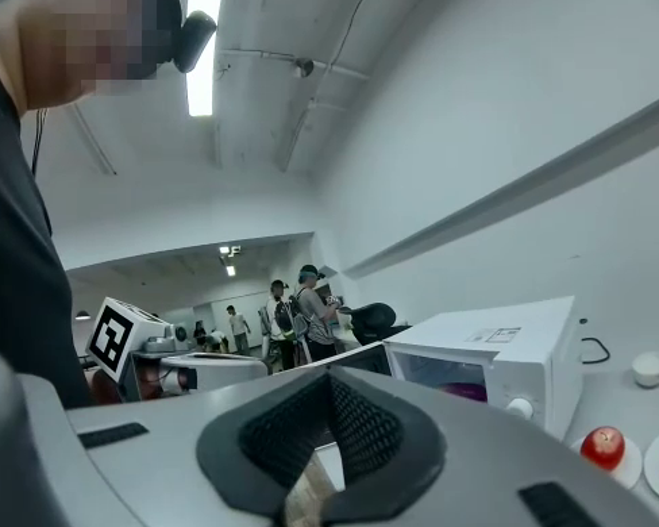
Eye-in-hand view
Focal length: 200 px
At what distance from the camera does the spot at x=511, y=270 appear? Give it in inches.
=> 40.7 inches
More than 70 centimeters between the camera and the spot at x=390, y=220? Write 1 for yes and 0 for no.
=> 1
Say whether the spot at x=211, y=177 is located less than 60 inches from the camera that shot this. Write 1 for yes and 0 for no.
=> 0
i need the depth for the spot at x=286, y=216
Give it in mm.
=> 2782 millimeters
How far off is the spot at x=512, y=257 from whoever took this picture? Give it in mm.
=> 1016 millimeters
